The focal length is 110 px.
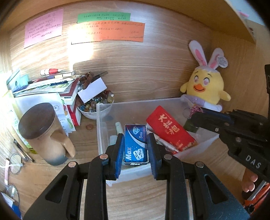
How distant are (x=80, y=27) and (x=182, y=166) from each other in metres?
0.343

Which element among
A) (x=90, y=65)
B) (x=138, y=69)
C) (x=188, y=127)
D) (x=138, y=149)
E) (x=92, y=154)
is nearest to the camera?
(x=138, y=149)

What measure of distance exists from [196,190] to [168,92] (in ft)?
1.327

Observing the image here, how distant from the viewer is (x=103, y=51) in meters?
0.261

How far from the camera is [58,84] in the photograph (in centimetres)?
17.7

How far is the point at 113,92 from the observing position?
1.135 ft

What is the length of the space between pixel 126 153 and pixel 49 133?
0.132 meters

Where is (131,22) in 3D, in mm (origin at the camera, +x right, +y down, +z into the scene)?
(-12, -246, 225)

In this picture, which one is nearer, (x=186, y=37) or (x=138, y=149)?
(x=138, y=149)

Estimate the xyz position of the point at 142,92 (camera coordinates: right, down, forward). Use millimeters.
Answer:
(27, -65, 382)

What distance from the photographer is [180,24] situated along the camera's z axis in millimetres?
251

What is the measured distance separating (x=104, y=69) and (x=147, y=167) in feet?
0.919

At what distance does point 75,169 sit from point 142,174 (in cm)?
13.9

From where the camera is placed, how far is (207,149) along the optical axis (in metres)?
0.236

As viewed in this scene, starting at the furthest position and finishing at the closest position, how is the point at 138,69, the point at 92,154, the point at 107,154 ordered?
the point at 138,69 → the point at 92,154 → the point at 107,154

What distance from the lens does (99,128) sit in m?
0.176

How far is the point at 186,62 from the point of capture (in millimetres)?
354

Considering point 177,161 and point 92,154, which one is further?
point 92,154

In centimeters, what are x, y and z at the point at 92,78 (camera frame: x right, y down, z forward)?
(-10.6, -7.8, 24.3)

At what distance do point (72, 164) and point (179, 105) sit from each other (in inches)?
12.24

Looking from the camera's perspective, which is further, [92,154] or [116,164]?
[92,154]

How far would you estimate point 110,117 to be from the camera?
26.6 centimetres

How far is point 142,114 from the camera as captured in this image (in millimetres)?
282
